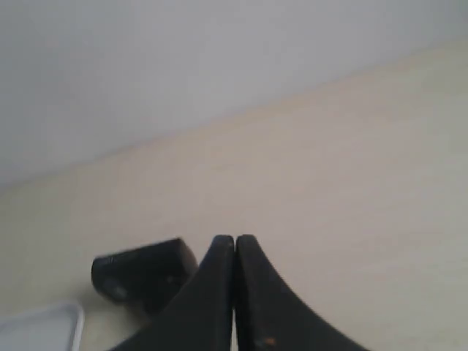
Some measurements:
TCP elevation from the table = 22.9 cm.
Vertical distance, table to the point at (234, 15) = 15.6 cm.
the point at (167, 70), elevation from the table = 11.2 cm.
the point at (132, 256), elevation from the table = 7.0 cm.
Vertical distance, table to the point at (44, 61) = 18.8 cm.
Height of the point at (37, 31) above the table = 22.9 cm.
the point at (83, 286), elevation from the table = 0.0 cm.
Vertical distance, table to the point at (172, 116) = 3.0 cm.
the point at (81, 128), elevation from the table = 6.1 cm.
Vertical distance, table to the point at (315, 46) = 6.8 cm.
